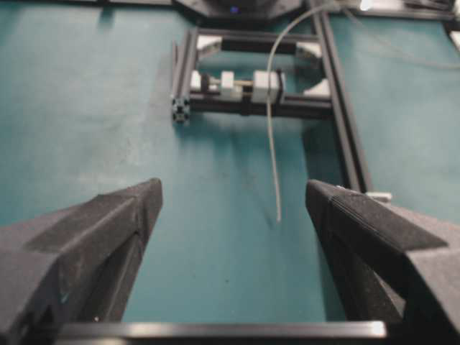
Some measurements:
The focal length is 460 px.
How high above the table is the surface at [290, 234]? 0 millimetres.
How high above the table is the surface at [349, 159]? 33 millimetres.
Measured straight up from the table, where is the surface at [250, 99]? 34 millimetres.
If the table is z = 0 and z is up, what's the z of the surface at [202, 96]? 32 millimetres.
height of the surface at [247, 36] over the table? 31 millimetres.
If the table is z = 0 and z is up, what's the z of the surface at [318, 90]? 29 millimetres.
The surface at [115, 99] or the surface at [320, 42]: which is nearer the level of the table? The surface at [115, 99].
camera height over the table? 312 millimetres.
